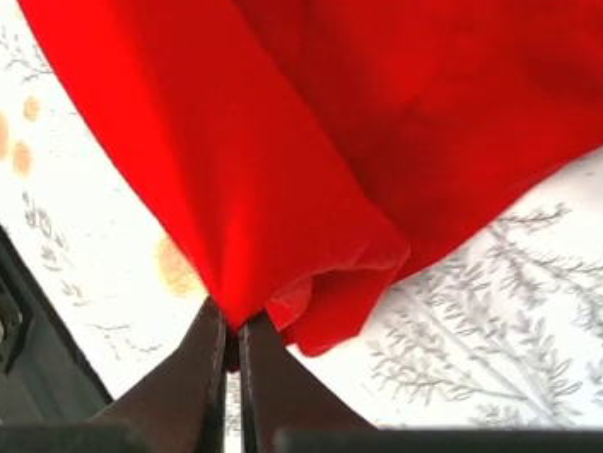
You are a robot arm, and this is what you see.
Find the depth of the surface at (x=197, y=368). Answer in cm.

~9.8 centimetres

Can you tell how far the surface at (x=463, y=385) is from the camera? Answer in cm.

~26.7 centimetres

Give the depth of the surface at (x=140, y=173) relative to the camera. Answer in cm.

~13.6 centimetres

